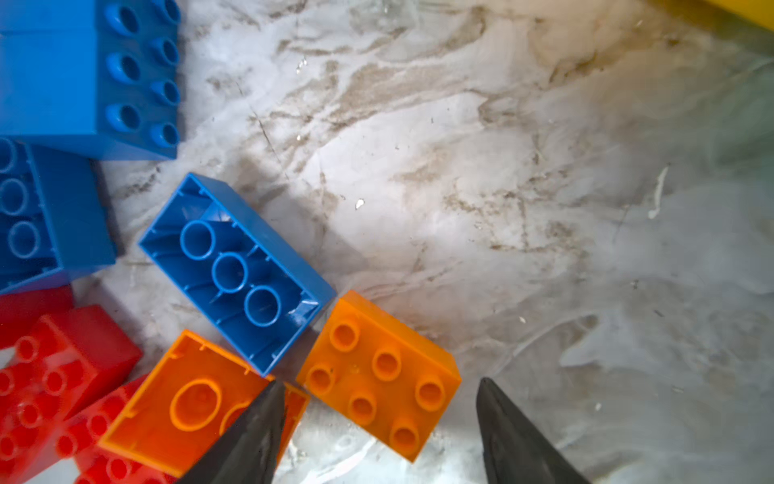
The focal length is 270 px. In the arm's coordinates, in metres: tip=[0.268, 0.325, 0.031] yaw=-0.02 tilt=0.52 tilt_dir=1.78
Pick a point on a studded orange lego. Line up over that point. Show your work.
Studded orange lego: at (379, 376)
Where the gripper would land: (382, 394)
Offset right in the picture ~ 0.000 m
Offset up in the picture ~ 0.009 m
Picture right, in the arm's axes = (cos(yaw), sin(yaw)) = (cos(-0.02), sin(-0.02)) = (1.000, -0.020)
Picture up, in the arm's axes = (-sin(yaw), cos(yaw)) = (0.020, 1.000)
Move = offset right * picture right + offset up * picture up = 0.000 * (1.000, -0.020) + 0.009 * (0.020, 1.000) = (0.000, 0.009) m
Goal = tip + move = (0.268, 0.325) + (0.000, 0.009) = (0.268, 0.334) m
Length of the move = sqrt(0.000**2 + 0.009**2) = 0.009 m
Lined up already (within 0.02 m)? 0.009 < 0.02, so yes
